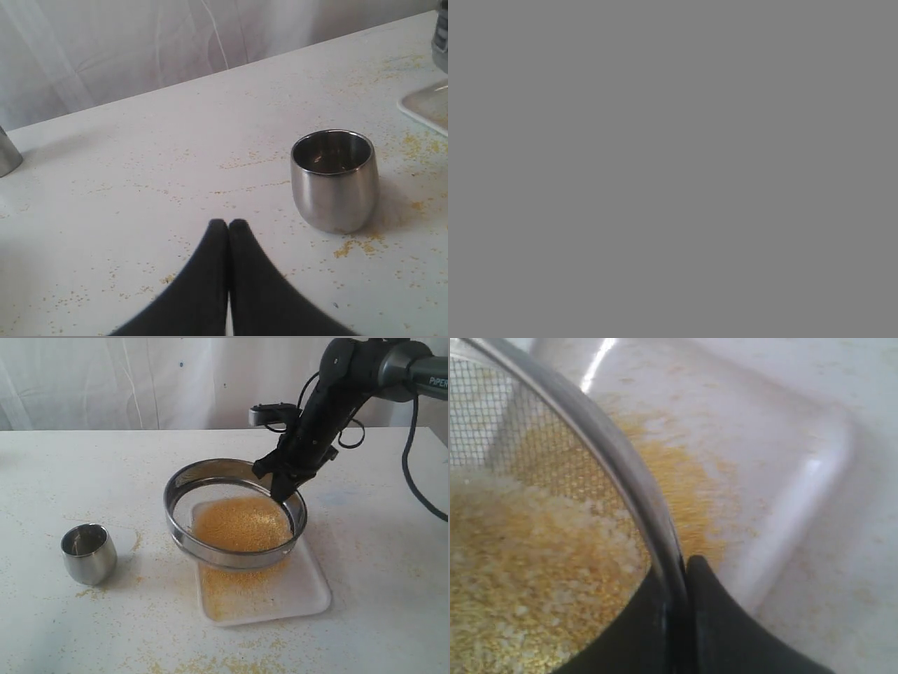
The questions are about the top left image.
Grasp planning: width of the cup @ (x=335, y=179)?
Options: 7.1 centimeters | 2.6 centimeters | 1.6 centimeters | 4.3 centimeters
7.1 centimeters
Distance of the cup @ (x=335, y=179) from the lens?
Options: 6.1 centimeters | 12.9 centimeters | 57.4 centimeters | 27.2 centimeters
27.2 centimeters
